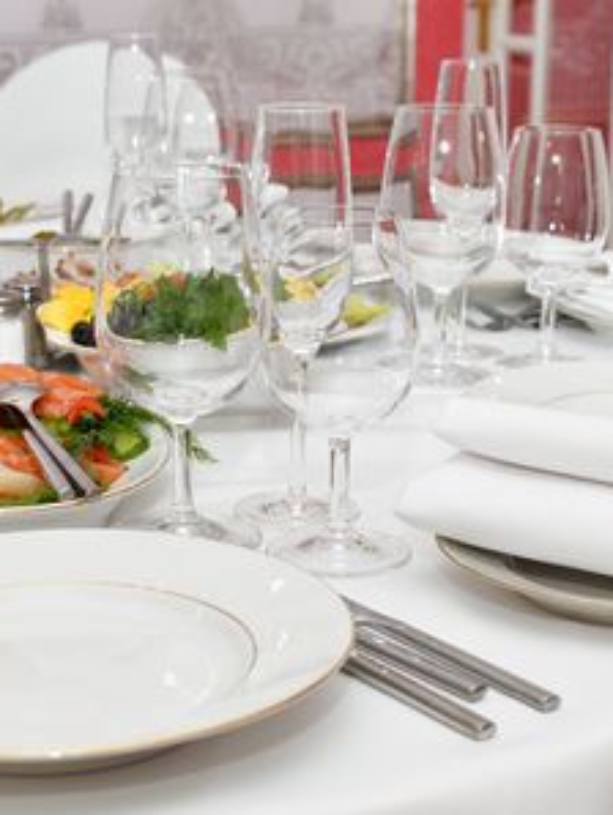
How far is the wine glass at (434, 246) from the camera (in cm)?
140.8
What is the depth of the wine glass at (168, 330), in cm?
105.3
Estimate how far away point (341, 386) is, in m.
1.062
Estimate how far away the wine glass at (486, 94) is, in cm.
165.0
